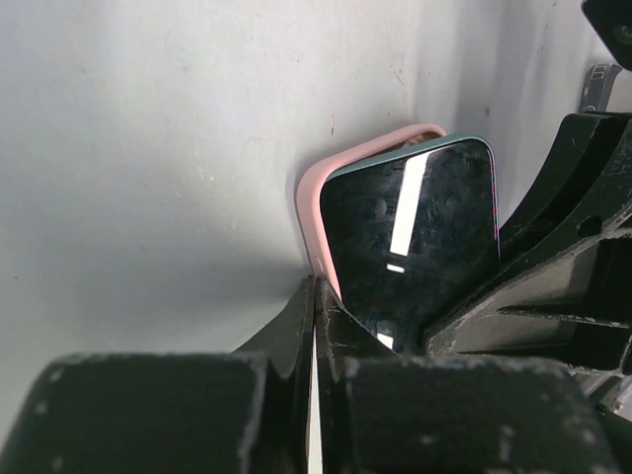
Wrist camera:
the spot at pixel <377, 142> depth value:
144mm
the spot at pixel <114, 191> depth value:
103mm
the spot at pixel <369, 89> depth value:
148mm
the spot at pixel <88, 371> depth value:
34mm
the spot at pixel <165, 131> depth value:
107mm
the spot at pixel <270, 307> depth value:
144mm
